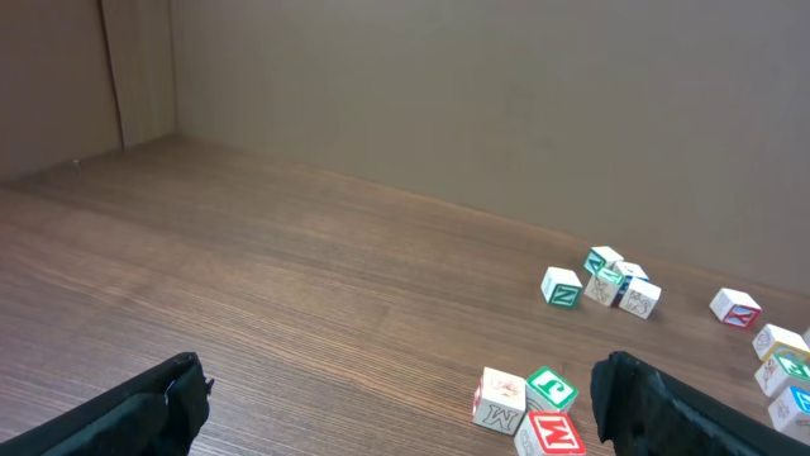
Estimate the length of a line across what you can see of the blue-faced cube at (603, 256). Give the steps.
Real size ≈ 3.7 cm
Endpoints: (585, 264), (614, 252)
Size in pixels = √((614 − 585)² + (264 − 252)²) = 31 px
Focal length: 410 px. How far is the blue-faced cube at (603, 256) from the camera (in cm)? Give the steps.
Distance from the camera = focal length × real size ÷ size in pixels = 410 × 3.7 ÷ 31 = 48.9 cm
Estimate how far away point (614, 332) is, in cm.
41.6
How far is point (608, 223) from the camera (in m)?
0.585
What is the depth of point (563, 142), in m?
0.556
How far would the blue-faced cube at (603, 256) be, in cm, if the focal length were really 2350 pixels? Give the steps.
Distance from the camera = focal length × real size ÷ size in pixels = 2350 × 3.7 ÷ 31 = 280.5 cm
